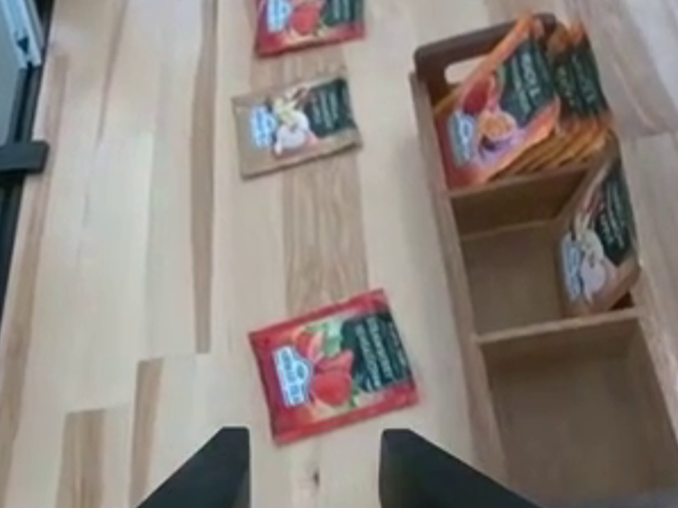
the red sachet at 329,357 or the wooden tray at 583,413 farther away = red sachet
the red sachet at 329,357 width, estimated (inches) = 3
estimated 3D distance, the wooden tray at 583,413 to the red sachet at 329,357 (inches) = 5
